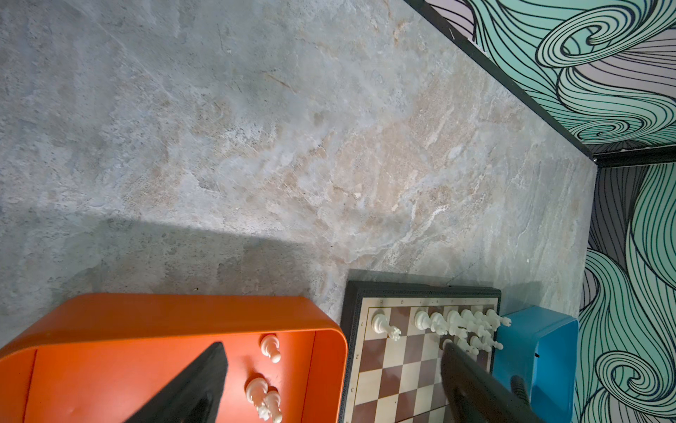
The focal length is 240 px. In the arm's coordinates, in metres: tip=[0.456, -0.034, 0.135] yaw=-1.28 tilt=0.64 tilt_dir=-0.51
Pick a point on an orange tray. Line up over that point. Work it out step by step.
Orange tray: pixel (85, 366)
Spot straight below the gripper: (261, 276)
Gap right in the image ≈ -0.111 m
Gap up in the image ≈ -0.038 m
Image right, in the arm's axes = (cos(yaw), sin(yaw)) = (cos(-1.28), sin(-1.28)) = (0.287, -0.958)
Image up, in the arm's axes = (-sin(yaw), cos(yaw)) = (0.958, 0.287)
Move = gap right × image right + gap up × image up = -0.111 × (0.287, -0.958) + (-0.038) × (0.958, 0.287) = (-0.068, 0.095) m
Target = tip + move = (0.456, -0.034) + (-0.068, 0.095) = (0.388, 0.061) m
Length of the move = √((-0.068)² + 0.095²) = 0.117 m
Lined up before moving (within 0.02 m)? 0.117 ≥ 0.02, so no
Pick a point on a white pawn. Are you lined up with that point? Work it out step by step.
White pawn: pixel (381, 326)
Spot straight below the gripper: (261, 276)
Gap right in the image ≈ 0.111 m
Gap up in the image ≈ -0.056 m
Image right, in the arm's axes = (cos(yaw), sin(yaw)) = (cos(-1.28), sin(-1.28)) = (0.287, -0.958)
Image up, in the arm's axes = (-sin(yaw), cos(yaw)) = (0.958, 0.287)
Move = gap right × image right + gap up × image up = 0.111 × (0.287, -0.958) + (-0.056) × (0.958, 0.287) = (-0.022, -0.122) m
Target = tip + move = (0.456, -0.034) + (-0.022, -0.122) = (0.434, -0.156) m
Length of the move = √((-0.022)² + (-0.122)²) = 0.124 m
Lined up (within 0.02 m)? 0.124 ≥ 0.02, so no
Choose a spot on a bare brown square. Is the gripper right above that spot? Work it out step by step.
Bare brown square: pixel (390, 378)
Spot straight below the gripper: (261, 276)
Gap right in the image ≈ 0.135 m
Gap up in the image ≈ -0.121 m
Image right, in the arm's axes = (cos(yaw), sin(yaw)) = (cos(-1.28), sin(-1.28)) = (0.287, -0.958)
Image up, in the arm's axes = (-sin(yaw), cos(yaw)) = (0.958, 0.287)
Move = gap right × image right + gap up × image up = 0.135 × (0.287, -0.958) + (-0.121) × (0.958, 0.287) = (-0.077, -0.164) m
Target = tip + move = (0.456, -0.034) + (-0.077, -0.164) = (0.379, -0.198) m
Length of the move = √((-0.077)² + (-0.164)²) = 0.181 m
Lined up (within 0.02 m)? 0.181 ≥ 0.02, so no
